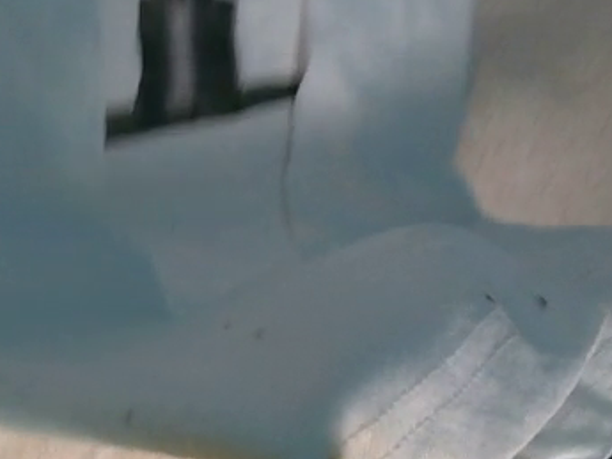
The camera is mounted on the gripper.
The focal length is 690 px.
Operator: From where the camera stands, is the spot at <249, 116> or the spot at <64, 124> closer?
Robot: the spot at <64, 124>
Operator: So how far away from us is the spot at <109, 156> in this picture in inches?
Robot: 8.7 inches
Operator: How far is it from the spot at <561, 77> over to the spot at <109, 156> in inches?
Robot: 11.6 inches
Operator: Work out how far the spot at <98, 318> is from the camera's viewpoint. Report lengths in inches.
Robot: 8.7 inches
